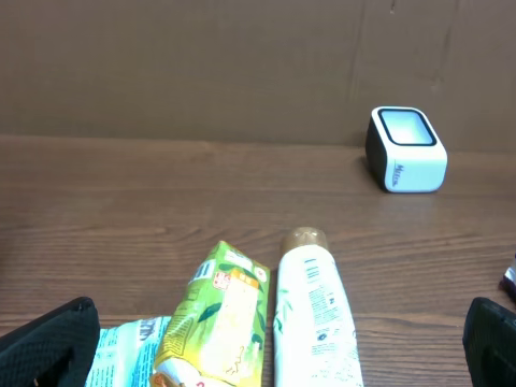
With the green packet as the goal, is the required motion of the small white box-shaped scanner to the left or to the right in the image?
Answer:
Left.
Which horizontal direction does the green packet take toward the white tube in this image, right or left?
Answer:
Right.
hey, quick one: if someone slid the small white box-shaped scanner over to the white tube, would it be getting closer to the camera or farther from it?
Answer:
Closer.
depth check: moving the small white box-shaped scanner to the green packet, does it go closer to the camera or farther from it?
Answer:
Closer.
For moving the small white box-shaped scanner to the green packet, state the direction in the image: up or down.
Answer:
Down.
